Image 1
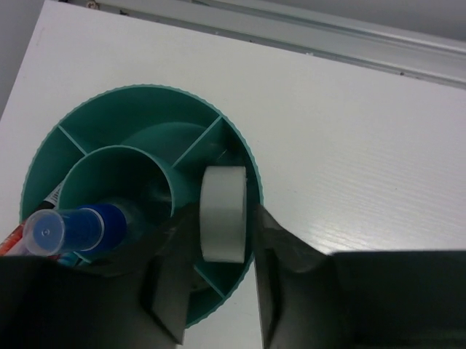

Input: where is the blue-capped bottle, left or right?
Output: left
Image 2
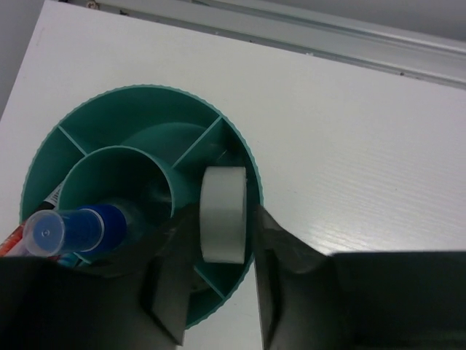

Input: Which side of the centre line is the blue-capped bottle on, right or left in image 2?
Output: left
